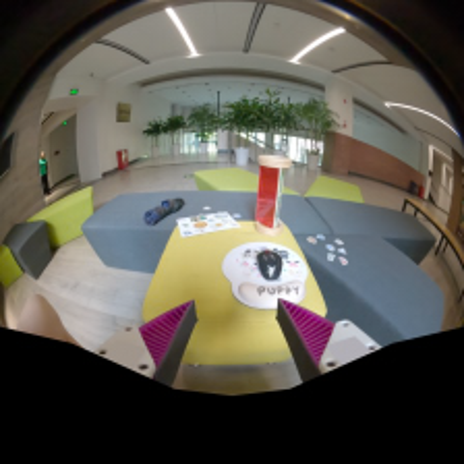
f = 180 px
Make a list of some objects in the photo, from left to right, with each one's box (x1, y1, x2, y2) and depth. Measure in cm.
1. gray bench: [83, 191, 331, 273], 76.4 cm
2. red fire extinguisher box: [116, 149, 128, 170], 421.3 cm
3. green potted plant: [143, 118, 166, 157], 515.4 cm
4. green potted plant: [164, 116, 186, 155], 514.6 cm
5. green potted plant: [186, 104, 218, 153], 522.6 cm
6. green bench: [195, 168, 298, 195], 137.7 cm
7. white mouse pad: [222, 242, 309, 309], 38.6 cm
8. green potted plant: [222, 97, 261, 166], 328.1 cm
9. white plant pot: [234, 147, 249, 166], 373.6 cm
10. black computer mouse: [257, 251, 282, 280], 42.6 cm
11. green potted plant: [296, 99, 338, 170], 325.5 cm
12. green bench: [304, 176, 365, 203], 133.2 cm
13. white plant pot: [307, 153, 319, 170], 402.0 cm

